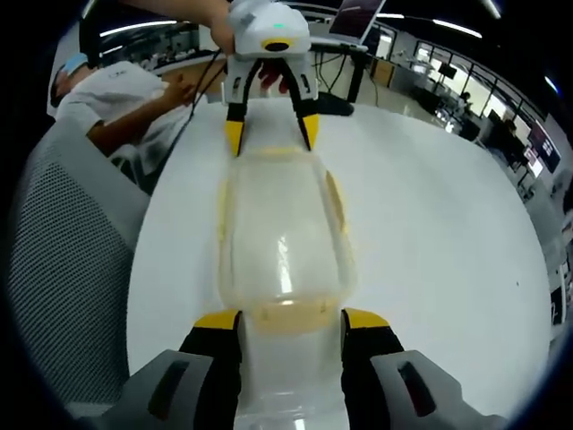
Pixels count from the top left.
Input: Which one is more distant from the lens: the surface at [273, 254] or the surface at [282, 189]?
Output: The surface at [282, 189].
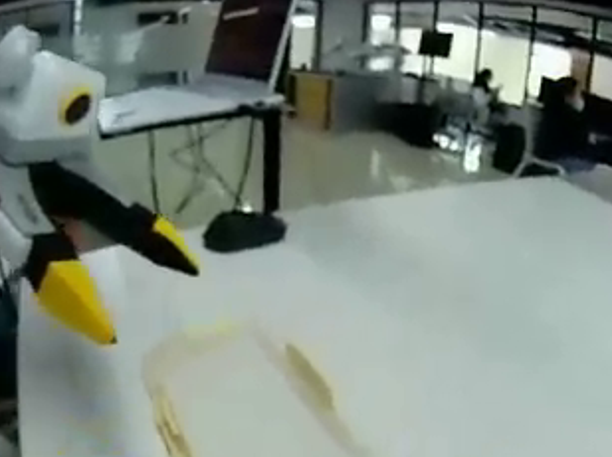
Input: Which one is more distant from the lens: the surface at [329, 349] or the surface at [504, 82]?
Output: The surface at [504, 82].
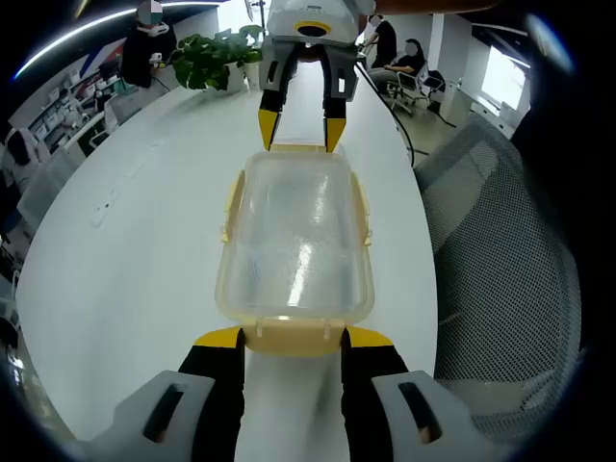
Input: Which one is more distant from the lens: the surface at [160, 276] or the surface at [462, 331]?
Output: The surface at [160, 276].
